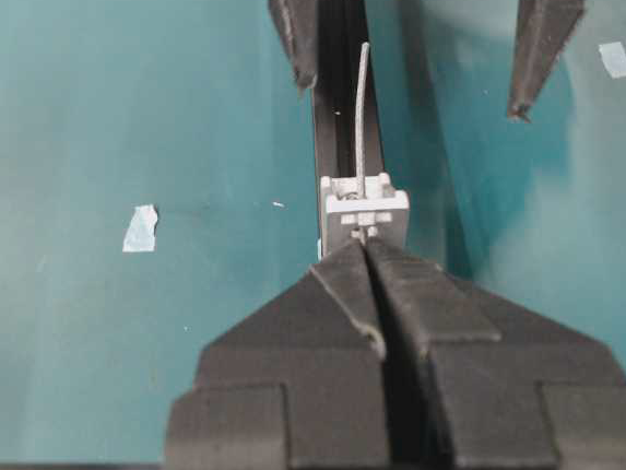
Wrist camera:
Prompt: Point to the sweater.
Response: Not in this picture.

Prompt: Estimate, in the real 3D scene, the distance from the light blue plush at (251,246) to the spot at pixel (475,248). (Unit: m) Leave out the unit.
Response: Not in this picture.

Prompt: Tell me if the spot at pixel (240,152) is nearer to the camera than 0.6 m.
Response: Yes.

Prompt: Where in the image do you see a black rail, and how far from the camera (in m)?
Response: (337,109), 0.218 m

